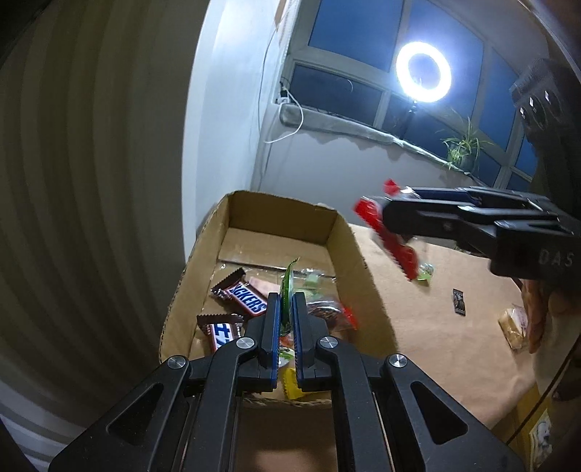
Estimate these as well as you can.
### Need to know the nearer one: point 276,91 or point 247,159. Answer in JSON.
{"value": "point 247,159"}

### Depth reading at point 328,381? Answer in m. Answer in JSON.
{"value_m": 0.064}

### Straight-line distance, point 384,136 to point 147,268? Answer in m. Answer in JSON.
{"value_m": 0.825}

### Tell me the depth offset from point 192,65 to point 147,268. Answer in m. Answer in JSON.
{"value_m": 0.090}

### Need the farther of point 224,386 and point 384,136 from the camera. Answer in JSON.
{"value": "point 384,136"}

